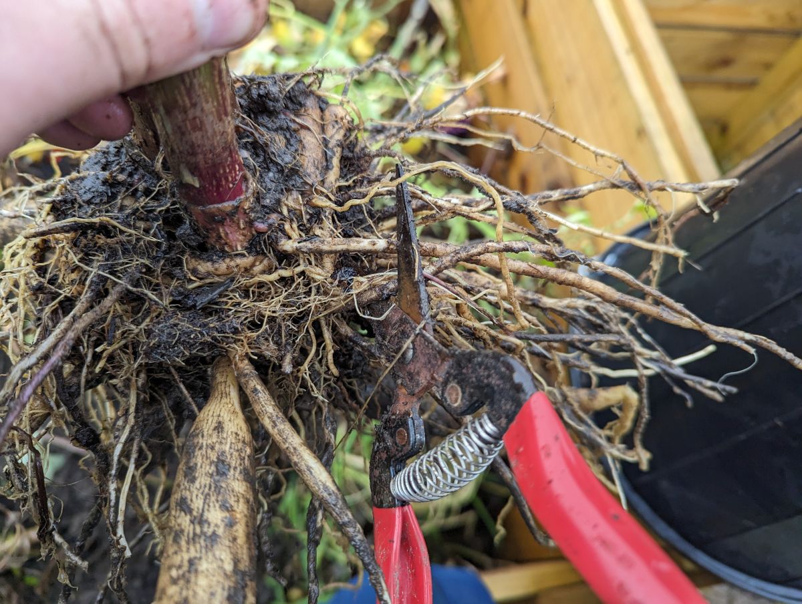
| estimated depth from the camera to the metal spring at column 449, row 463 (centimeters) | 17.9 |
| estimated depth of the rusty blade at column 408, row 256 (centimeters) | 19.8 |
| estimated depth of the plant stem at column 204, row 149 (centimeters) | 19.1 |
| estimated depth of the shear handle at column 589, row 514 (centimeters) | 16.4 |
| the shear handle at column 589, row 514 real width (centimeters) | 1.9 |
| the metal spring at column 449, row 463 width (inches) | 0.5 |
